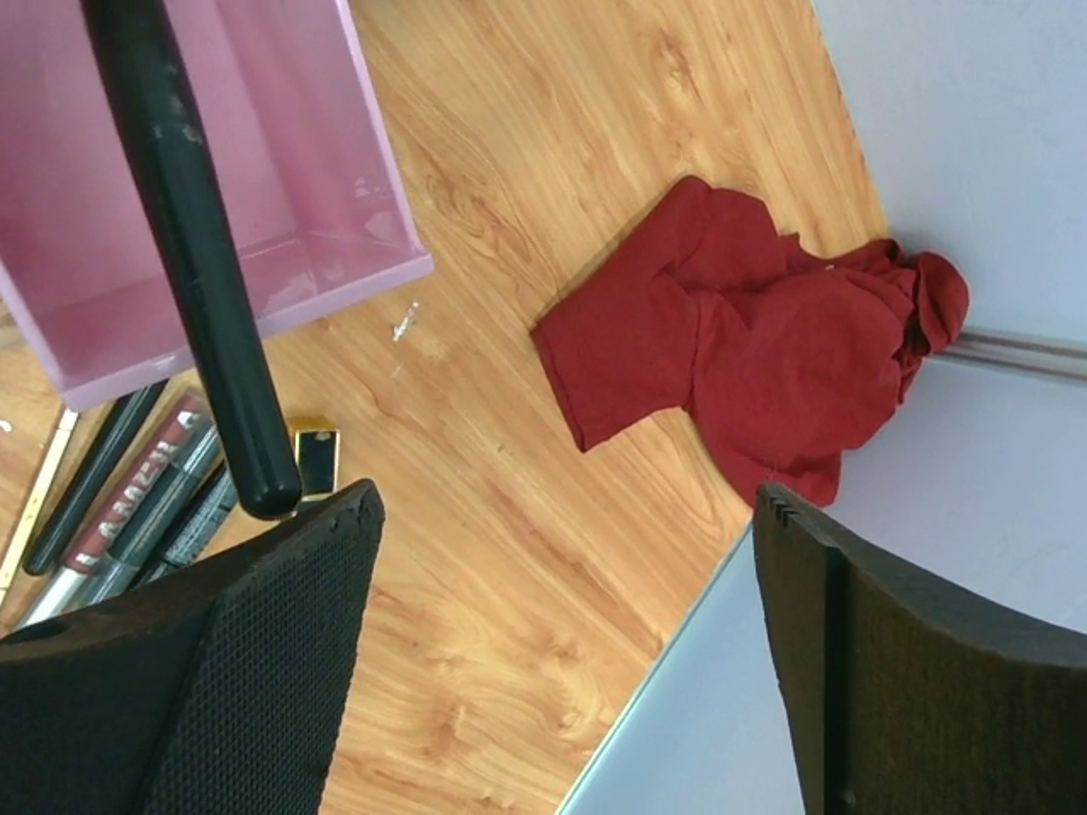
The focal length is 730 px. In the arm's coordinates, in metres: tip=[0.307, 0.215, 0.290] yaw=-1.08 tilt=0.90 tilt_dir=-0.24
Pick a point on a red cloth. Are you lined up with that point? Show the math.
Red cloth: pixel (737, 330)
Where the gripper would land, going straight down: (221, 339)
Gap right in the picture ≈ 0.348 m
Gap up in the picture ≈ -0.023 m
Picture right, in the arm's axes = (cos(yaw), sin(yaw)) = (cos(-1.08), sin(-1.08)) = (0.471, -0.882)
Picture up, in the arm's axes = (-sin(yaw), cos(yaw)) = (0.882, 0.471)
Move = gap right · picture right + gap up · picture up = 0.348 · (0.471, -0.882) + (-0.023) · (0.882, 0.471) = (0.144, -0.318) m
Target = tip + move = (0.307, 0.215) + (0.144, -0.318) = (0.451, -0.103) m
Distance to move = √(0.144² + (-0.318)²) = 0.349 m
Lined up (within 0.02 m)? 0.349 ≥ 0.02, so no
